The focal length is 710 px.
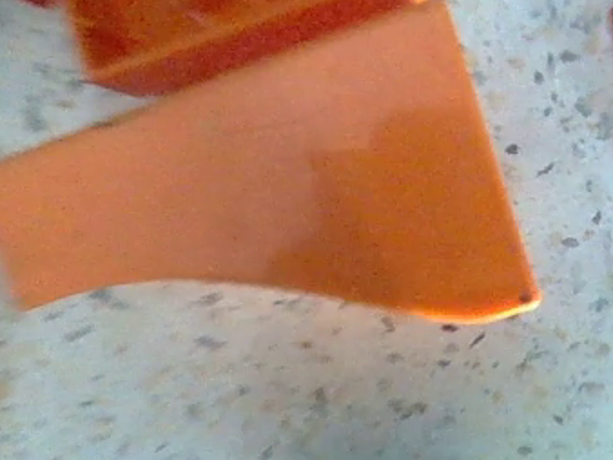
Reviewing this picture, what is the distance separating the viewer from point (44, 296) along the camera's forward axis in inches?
3.62

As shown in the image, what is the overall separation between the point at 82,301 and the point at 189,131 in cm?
5.1

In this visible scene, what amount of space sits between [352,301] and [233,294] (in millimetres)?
39

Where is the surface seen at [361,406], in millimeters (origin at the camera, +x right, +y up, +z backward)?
(9, -30, -117)

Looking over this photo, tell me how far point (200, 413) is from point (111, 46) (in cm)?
6.2

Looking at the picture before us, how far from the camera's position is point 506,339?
11.3 centimetres

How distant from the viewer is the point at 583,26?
109 millimetres

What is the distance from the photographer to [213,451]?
4.80 inches

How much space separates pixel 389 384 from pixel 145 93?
0.060 meters

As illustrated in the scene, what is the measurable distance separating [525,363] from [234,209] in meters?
0.057

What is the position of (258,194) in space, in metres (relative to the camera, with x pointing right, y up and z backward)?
(-0.006, 0.004, -0.086)

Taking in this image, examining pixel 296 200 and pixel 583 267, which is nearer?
pixel 296 200

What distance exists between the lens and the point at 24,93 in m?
0.124

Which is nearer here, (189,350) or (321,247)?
(321,247)

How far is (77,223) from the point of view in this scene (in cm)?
9.1

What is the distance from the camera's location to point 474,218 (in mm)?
83

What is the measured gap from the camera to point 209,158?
0.286 feet

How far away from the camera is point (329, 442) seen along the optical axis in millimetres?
119

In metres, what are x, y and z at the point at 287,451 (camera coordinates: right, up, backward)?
(-0.003, -0.038, -0.120)

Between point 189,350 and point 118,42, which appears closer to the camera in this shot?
point 118,42

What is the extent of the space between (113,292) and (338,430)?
4.5 cm
